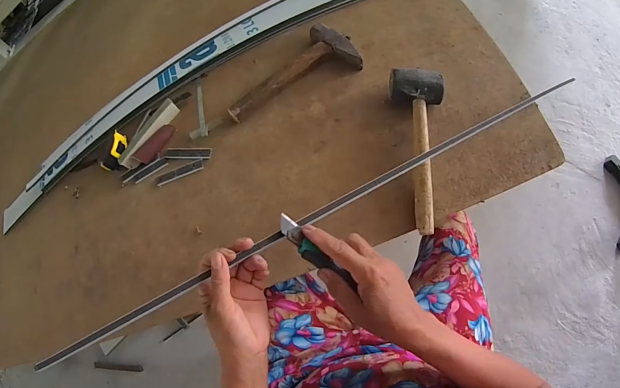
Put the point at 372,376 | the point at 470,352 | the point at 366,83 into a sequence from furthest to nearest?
the point at 366,83, the point at 372,376, the point at 470,352

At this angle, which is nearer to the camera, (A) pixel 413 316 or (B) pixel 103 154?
(A) pixel 413 316

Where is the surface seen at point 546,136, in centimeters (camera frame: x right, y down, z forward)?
(40.9, -10.5, 48.1)

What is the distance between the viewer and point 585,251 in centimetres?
84.3

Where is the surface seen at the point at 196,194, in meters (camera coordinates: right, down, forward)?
(-0.189, -0.001, 0.542)

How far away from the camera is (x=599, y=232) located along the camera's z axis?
0.85m

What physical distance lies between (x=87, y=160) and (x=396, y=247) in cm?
83.8

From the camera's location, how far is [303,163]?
52.6 cm

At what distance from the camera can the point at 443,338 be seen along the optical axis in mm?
307

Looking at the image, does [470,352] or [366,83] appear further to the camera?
[366,83]

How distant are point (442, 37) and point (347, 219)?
391 millimetres

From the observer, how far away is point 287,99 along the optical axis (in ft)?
1.84

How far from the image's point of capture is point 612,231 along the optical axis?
0.84 metres

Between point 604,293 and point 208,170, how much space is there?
1221 mm

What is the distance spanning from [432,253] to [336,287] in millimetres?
292

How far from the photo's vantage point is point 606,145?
3.007 feet

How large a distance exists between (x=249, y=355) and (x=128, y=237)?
14.13 inches

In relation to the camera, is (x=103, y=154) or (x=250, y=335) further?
(x=103, y=154)

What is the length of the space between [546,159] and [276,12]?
564 millimetres

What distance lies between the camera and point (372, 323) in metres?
0.31

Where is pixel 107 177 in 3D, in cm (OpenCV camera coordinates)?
(-39.6, -3.5, 57.5)

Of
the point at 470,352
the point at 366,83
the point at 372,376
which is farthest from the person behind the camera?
the point at 366,83

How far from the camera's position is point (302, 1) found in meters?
0.59
